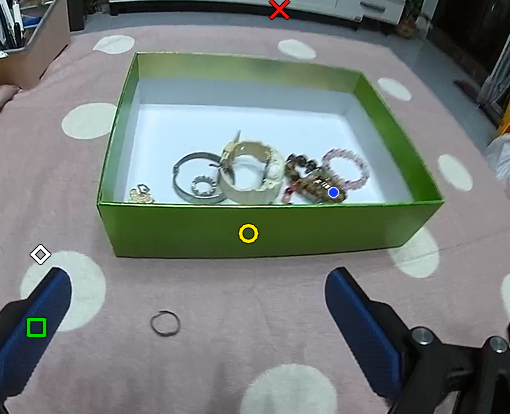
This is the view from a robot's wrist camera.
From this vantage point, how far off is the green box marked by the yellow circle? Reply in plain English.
Depth: 9 in.
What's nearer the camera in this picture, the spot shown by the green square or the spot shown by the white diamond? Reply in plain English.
Pretty sure it's the spot shown by the green square.
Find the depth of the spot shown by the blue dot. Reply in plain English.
Maybe 12 in.
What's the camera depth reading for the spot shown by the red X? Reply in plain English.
The depth is 67 in.
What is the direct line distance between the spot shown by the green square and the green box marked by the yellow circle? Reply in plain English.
About 6 in apart.
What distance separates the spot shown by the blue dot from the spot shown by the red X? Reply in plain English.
I get 74 in.
